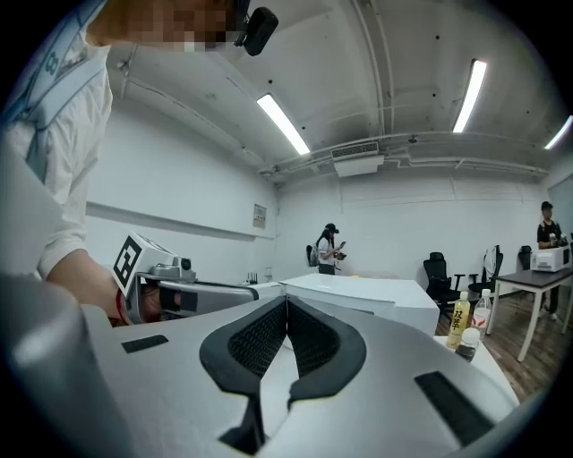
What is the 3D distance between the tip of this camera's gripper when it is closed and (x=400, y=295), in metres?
0.35

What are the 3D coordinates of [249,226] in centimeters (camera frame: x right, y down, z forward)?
(-85.8, -7.4, 297.1)

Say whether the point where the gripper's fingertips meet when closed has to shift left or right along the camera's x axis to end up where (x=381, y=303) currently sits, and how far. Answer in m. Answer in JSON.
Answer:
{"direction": "right", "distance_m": 0.221}

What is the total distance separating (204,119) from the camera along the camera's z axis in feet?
5.09

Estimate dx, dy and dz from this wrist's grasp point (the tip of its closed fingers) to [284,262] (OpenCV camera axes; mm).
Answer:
(-83, 820, 3464)

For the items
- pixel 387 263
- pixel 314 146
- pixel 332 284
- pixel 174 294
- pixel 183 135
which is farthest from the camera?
pixel 314 146

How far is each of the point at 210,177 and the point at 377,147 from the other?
3081 mm

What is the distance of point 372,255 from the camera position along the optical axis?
2538 mm

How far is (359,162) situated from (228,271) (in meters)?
3.40

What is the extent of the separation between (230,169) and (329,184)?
7.612 ft

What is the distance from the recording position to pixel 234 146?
7.659 ft

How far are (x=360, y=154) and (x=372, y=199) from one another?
1039 millimetres

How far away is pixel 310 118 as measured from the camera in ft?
6.72

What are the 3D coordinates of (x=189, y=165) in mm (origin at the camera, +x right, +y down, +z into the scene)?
(-1604, -1065, 1805)

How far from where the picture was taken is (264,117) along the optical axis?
75.94 inches

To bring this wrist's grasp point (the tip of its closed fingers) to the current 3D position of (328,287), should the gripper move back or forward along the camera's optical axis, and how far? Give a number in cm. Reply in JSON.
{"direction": "forward", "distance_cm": 28.2}

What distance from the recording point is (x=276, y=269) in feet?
12.04

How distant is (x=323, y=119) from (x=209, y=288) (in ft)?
9.63

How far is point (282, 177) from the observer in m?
3.58

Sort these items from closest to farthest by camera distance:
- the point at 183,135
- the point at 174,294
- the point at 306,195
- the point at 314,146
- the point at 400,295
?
the point at 174,294
the point at 400,295
the point at 183,135
the point at 314,146
the point at 306,195

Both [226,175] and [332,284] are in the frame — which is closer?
[332,284]

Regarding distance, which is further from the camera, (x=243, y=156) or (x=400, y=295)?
(x=243, y=156)

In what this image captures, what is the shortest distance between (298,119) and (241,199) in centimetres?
194.9

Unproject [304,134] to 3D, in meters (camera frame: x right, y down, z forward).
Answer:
(0.356, -1.976, 2.451)

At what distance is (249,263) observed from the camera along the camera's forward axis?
2.98 metres

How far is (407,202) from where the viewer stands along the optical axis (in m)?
2.29

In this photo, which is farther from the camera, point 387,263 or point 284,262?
point 284,262
